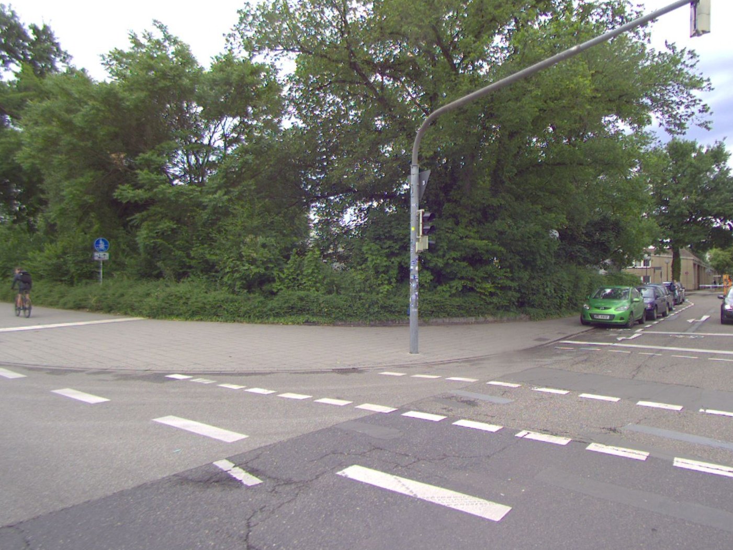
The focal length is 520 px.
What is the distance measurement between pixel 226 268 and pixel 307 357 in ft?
27.1

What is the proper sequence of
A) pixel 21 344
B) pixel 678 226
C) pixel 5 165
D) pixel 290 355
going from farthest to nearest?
pixel 678 226, pixel 5 165, pixel 21 344, pixel 290 355

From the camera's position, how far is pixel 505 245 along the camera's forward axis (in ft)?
66.4

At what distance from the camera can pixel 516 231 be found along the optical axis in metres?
18.6

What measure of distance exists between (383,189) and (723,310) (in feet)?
46.5

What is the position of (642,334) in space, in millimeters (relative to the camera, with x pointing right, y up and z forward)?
(7893, -1629, 14640)

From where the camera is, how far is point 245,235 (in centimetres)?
1782

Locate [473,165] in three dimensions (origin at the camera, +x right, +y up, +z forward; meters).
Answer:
(4.21, 4.13, 20.16)

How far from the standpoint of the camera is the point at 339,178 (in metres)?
21.5

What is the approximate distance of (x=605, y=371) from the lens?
870 centimetres

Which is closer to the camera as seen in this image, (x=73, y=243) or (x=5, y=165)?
(x=73, y=243)

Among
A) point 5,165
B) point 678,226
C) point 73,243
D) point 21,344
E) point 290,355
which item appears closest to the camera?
point 290,355

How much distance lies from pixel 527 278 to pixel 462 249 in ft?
12.3

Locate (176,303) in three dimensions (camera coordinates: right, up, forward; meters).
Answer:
(-6.58, -0.95, 17.87)

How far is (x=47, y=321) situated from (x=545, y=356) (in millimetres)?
14157

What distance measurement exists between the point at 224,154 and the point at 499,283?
473 inches

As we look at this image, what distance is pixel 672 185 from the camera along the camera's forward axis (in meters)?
60.4

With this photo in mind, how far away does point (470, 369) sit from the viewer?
28.9 ft

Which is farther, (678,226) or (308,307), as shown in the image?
(678,226)

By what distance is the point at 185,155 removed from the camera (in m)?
26.2

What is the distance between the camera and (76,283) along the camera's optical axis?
75.4 ft

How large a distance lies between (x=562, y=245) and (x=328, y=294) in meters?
18.4

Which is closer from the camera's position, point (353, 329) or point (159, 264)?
point (353, 329)
